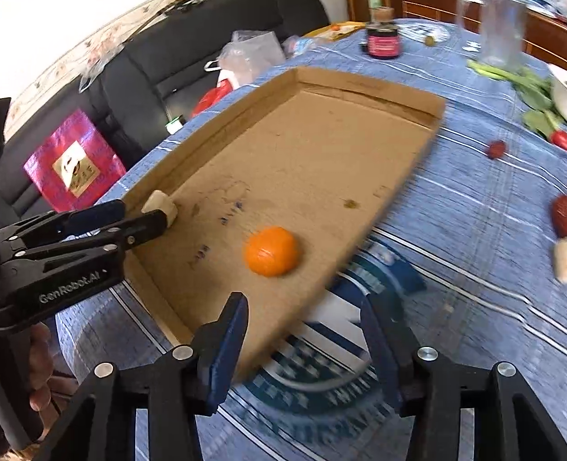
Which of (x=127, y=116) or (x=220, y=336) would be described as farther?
(x=127, y=116)

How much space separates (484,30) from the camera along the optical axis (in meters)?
0.266

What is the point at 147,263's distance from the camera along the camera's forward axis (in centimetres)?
23.6

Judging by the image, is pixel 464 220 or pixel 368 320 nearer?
pixel 368 320

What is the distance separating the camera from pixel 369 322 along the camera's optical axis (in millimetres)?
98

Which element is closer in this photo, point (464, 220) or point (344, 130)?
point (464, 220)

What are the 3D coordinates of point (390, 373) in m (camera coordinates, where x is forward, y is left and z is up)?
(0.072, -0.031, -0.043)

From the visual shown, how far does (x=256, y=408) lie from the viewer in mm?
150

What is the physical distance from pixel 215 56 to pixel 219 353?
1.162 metres

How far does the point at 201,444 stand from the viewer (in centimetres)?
14.0

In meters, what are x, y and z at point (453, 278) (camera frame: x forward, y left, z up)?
(0.167, -0.118, -0.034)

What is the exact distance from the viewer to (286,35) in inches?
40.33

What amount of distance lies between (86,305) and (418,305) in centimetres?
28.5

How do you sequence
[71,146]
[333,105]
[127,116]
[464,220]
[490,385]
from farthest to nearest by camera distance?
[127,116], [71,146], [333,105], [464,220], [490,385]

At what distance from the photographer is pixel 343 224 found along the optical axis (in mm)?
211

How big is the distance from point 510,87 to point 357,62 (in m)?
0.247

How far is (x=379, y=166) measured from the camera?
237 millimetres

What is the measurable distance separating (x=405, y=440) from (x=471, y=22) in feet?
3.755

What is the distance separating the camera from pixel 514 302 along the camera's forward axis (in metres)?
0.141

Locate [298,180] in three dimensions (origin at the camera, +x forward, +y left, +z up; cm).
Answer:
(24.7, -1.4, 4.5)

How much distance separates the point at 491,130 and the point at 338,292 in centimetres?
25.4

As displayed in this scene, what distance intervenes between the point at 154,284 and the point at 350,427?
18.4 centimetres

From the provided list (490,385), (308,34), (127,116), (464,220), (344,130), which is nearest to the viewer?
(490,385)
